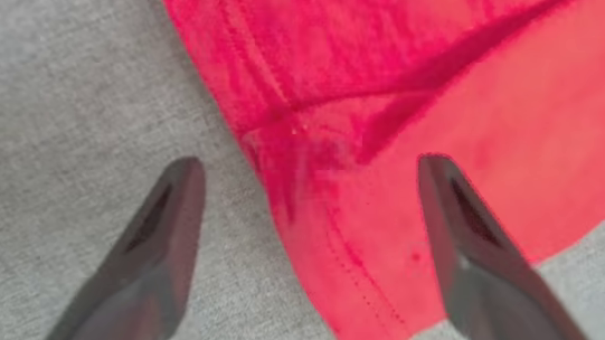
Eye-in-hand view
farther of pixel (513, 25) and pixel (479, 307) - Pixel (513, 25).
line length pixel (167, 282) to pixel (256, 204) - 64 mm.
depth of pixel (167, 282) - 83 mm.
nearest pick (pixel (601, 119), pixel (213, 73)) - Pixel (213, 73).
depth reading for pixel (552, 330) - 68 mm.
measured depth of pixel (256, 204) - 147 mm.
